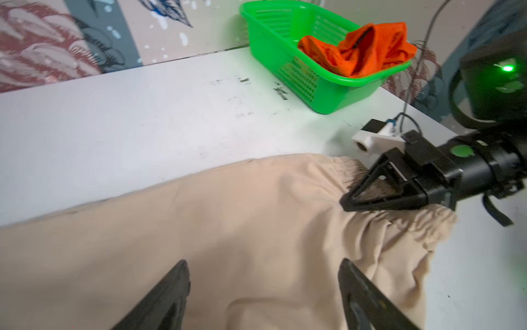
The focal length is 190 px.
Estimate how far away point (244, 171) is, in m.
0.26
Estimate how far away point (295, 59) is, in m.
0.37
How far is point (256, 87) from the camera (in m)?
0.43
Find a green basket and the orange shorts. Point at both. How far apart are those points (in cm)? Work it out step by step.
Green basket: pixel (273, 35), depth ≈ 37.5 cm
Orange shorts: pixel (356, 51), depth ≈ 33.0 cm
Difference across the image ≈ 15.5 cm
Depth difference = 37.5 − 33.0 = 4.5 cm
Straight-line distance = √(difference across the image² + depth difference²) = √(15.5² + 4.5²) = 16.1 cm
